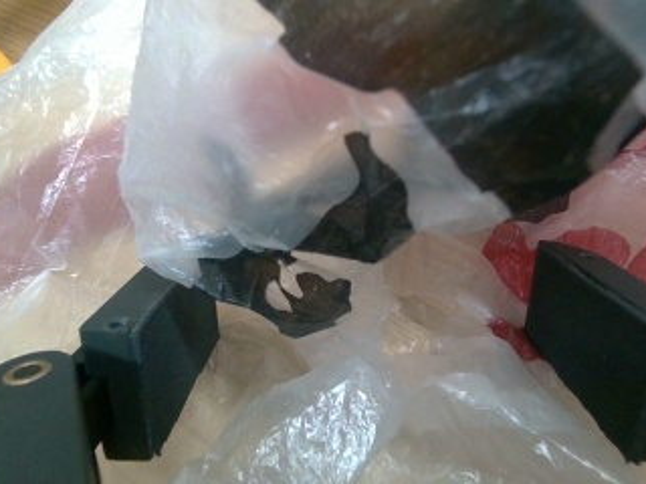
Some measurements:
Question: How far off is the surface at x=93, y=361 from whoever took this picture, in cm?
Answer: Approximately 6.7 centimeters

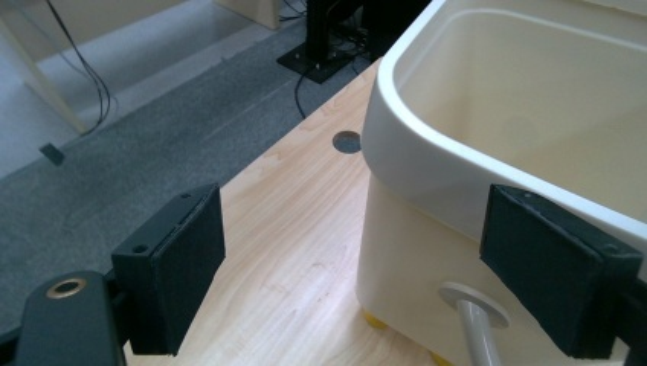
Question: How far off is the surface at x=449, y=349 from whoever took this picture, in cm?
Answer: Approximately 25.4 centimeters

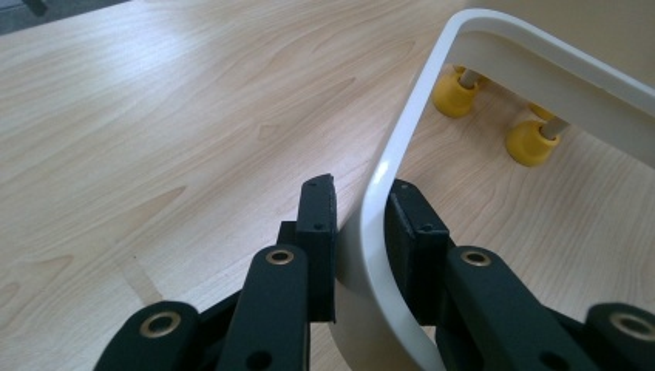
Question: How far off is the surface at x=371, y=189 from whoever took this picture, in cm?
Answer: Approximately 9.0 centimeters

